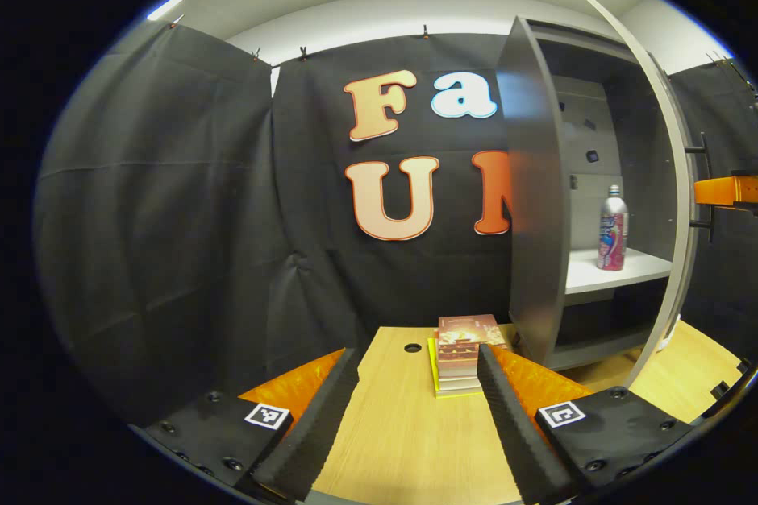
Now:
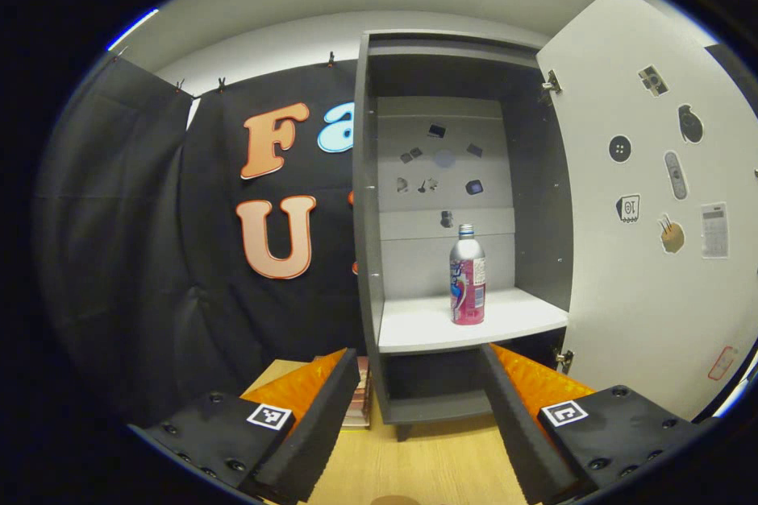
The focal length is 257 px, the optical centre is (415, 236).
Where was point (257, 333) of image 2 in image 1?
[360, 300]
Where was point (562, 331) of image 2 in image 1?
[666, 279]
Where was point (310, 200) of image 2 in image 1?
[433, 161]
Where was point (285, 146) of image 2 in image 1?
[397, 109]
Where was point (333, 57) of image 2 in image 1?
[427, 30]
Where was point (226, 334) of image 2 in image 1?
[325, 302]
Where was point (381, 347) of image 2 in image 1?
[567, 289]
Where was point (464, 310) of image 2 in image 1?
[614, 257]
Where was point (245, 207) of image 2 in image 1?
[357, 168]
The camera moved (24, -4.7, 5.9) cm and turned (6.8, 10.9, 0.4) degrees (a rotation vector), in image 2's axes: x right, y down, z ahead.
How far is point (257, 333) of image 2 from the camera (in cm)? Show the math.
In image 1: (360, 300)
Lens distortion: too large to triangulate
Estimated depth ≈ 80.8 cm
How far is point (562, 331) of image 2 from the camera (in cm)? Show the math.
In image 1: (666, 279)
Lens distortion: too large to triangulate
Estimated depth ≈ 40.3 cm
